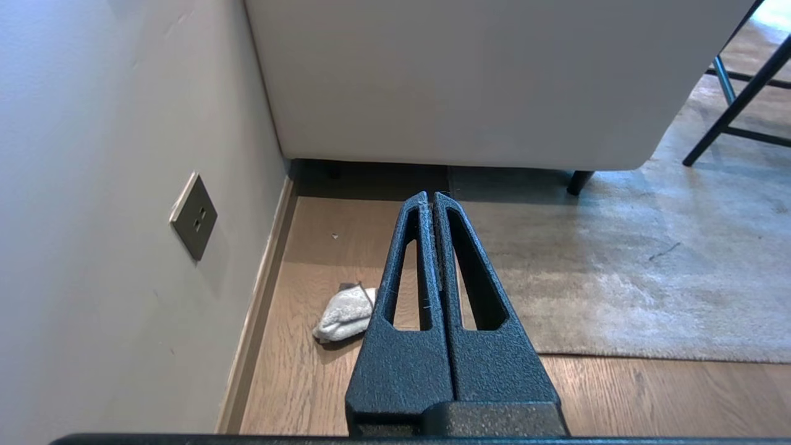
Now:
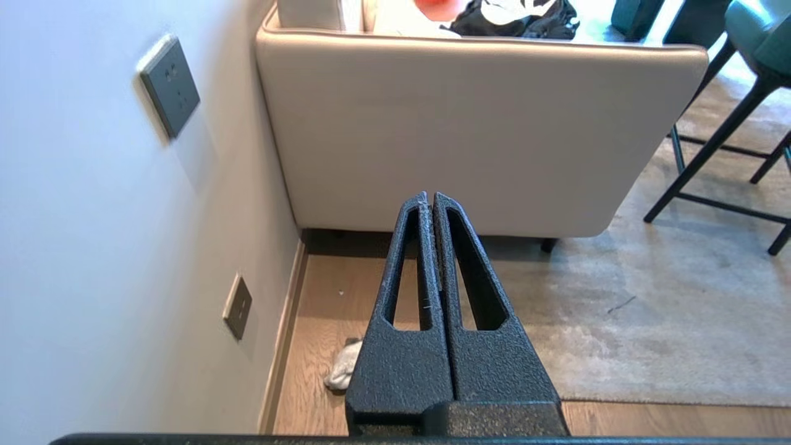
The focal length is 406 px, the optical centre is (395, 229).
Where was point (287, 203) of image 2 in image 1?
[268, 120]
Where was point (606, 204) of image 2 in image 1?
[655, 123]
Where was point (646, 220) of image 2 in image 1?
[686, 163]
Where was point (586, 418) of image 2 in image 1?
[631, 377]
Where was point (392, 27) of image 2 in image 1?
out of view
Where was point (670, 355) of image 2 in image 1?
[727, 307]
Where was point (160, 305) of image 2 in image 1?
[31, 140]
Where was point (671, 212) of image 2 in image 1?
[713, 156]
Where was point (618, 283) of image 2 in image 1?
[659, 229]
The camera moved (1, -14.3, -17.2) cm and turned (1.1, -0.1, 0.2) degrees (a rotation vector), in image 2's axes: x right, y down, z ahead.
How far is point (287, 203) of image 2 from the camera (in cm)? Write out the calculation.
Same point in image 1: (268, 120)
Lens distortion: small
With the camera's turn undone = (268, 120) rotated by (-1.1, 0.1, -0.2) degrees = (269, 129)
Shift in y = 129 - 203 = -74 px
Pixels from centre = 129 - 229 = -100 px
Depth = (focal length · move down - pixels from centre · move ahead) / shift = (406 · (-14.3) - (-100) · (-17.2)) / (-74) = (-5805.8 - 1720) / (-74) = -7525.8 / (-74) = 101.7 cm
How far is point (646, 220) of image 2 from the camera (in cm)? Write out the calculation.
Same point in image 1: (686, 163)
Lens distortion: small
With the camera's turn undone = (686, 163) rotated by (-1.1, 0.1, -0.2) degrees = (686, 170)
Shift in y = 170 - 220 = -50 px
Pixels from centre = 170 - 229 = -59 px
Depth = (focal length · move down - pixels from centre · move ahead) / shift = (406 · (-14.3) - (-59) · (-17.2)) / (-50) = (-5805.8 - 1014.8) / (-50) = -6820.6 / (-50) = 136.4 cm
